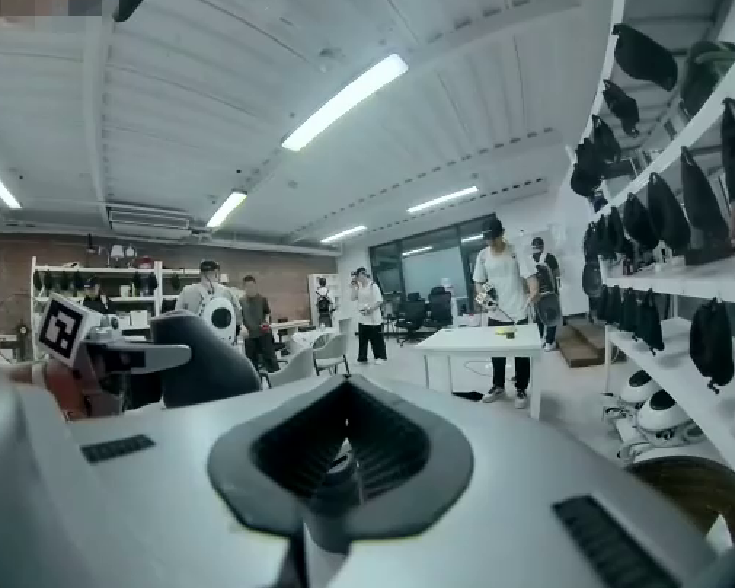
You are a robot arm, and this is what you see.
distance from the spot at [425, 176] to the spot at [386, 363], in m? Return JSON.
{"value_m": 3.05}
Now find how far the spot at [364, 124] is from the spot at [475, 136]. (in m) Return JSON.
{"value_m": 1.43}
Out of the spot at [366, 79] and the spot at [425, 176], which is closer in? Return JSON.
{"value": "spot at [366, 79]"}
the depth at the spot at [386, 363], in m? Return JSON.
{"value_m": 3.54}
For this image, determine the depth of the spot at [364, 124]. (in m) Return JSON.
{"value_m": 1.89}
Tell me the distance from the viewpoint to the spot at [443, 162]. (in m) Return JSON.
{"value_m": 2.76}
